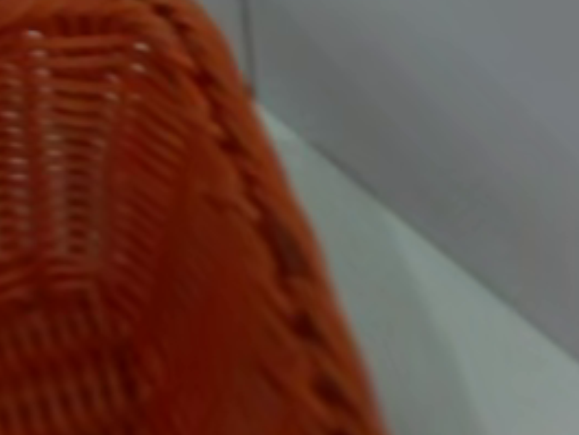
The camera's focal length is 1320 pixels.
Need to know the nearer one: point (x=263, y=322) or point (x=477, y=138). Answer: point (x=263, y=322)
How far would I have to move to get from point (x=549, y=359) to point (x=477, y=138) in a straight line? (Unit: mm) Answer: 67mm
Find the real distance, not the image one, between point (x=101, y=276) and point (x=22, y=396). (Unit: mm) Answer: 38mm
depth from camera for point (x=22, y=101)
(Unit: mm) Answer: 312mm
